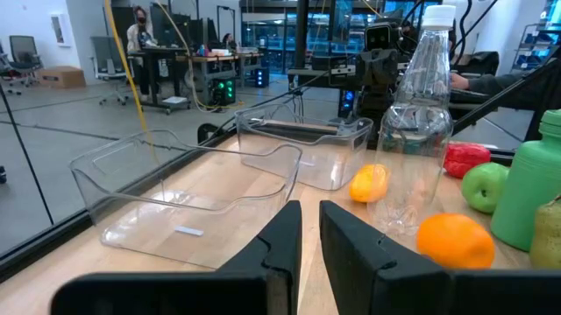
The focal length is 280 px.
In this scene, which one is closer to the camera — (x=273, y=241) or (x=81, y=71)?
(x=273, y=241)

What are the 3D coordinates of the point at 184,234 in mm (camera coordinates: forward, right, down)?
(368, -128, 97)

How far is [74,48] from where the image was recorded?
15.432 ft

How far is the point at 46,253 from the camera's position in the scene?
330 millimetres

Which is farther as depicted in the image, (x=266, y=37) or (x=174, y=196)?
(x=266, y=37)

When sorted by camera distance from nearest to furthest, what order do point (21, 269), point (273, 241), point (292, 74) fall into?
point (273, 241) < point (21, 269) < point (292, 74)

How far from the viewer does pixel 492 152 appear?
68.0 centimetres

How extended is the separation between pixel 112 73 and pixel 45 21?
127.6 centimetres

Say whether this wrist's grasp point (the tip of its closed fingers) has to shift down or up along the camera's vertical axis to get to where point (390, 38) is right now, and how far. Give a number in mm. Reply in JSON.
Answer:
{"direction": "up", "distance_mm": 249}

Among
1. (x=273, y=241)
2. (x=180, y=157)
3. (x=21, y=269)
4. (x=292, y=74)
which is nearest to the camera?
(x=273, y=241)

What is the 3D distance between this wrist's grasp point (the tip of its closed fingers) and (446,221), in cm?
28.8

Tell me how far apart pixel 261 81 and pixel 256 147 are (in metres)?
4.62

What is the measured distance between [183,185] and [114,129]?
11.106 ft

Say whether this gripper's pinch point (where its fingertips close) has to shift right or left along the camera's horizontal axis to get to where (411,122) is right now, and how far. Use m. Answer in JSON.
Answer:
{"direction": "right", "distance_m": 0.134}

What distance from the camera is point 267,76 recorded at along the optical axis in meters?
4.97

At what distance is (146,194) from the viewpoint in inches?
18.52

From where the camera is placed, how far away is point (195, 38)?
425.8 cm

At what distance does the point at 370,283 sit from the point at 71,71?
6.07m

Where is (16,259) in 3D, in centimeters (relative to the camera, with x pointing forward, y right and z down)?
(30.8, -29.2, 10.8)

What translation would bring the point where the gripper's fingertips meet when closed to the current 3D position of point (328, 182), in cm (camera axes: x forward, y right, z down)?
(39.7, 7.1, 2.0)

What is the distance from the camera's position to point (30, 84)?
15.838 ft

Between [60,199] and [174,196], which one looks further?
[60,199]

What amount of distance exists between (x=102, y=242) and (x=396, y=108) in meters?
0.39

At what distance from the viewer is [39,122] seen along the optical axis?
3454 mm

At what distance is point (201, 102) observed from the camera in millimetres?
4267

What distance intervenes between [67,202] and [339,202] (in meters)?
2.10

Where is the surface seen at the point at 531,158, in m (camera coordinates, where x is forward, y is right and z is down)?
(0.340, 0.301, -0.002)
